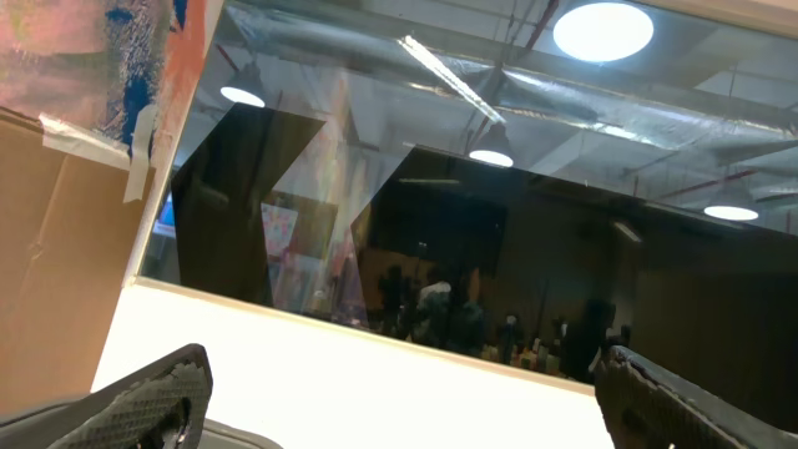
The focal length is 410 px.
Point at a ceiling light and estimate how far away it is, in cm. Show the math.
Pixel: (605, 30)
Edges: (554, 32), (652, 32)
Apparent span = 652 − 554 = 98 px
Physical span ≈ 23.2 cm
Depth = focal length × physical span / apparent span = 410 × 23.2 / 98 = 97.1 cm
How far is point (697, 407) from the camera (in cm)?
6.6
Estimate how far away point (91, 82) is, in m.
0.633
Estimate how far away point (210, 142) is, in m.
0.898
